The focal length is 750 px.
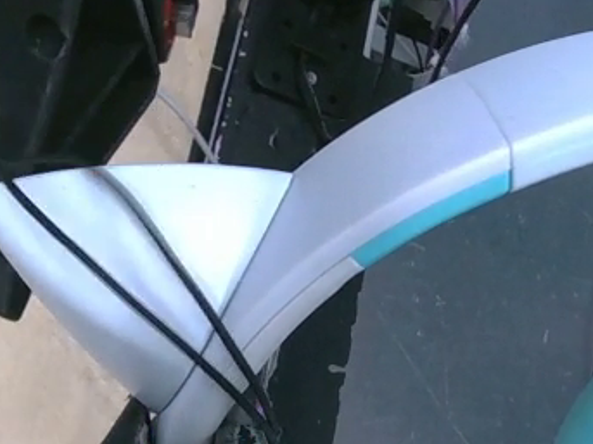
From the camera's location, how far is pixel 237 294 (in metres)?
0.107

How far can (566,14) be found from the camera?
61.4 centimetres

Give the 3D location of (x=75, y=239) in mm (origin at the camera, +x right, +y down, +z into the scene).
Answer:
(-34, 3, 113)

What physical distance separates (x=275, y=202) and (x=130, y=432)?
4.2cm

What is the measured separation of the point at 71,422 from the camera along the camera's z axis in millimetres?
384

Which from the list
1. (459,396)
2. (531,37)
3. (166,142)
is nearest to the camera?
(166,142)

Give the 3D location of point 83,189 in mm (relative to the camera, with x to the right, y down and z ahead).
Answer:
(-34, -5, 115)

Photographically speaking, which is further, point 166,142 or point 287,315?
point 166,142

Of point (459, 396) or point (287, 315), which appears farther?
point (459, 396)

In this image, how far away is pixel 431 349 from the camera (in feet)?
1.584

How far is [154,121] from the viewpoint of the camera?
450 millimetres

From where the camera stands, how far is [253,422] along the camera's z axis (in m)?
0.110

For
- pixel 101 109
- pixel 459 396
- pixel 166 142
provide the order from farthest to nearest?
1. pixel 459 396
2. pixel 166 142
3. pixel 101 109

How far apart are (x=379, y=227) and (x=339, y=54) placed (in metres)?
0.423

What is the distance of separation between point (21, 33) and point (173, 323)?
0.076 m

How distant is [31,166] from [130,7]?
0.042 m

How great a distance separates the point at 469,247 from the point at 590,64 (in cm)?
42.5

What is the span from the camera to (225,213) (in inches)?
4.42

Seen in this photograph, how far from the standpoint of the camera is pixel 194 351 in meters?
0.108

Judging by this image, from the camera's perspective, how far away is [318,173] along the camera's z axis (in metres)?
0.109

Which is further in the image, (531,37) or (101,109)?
(531,37)

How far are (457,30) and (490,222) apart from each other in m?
0.137

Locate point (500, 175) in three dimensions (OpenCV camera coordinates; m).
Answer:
(0.025, -0.006, 0.095)
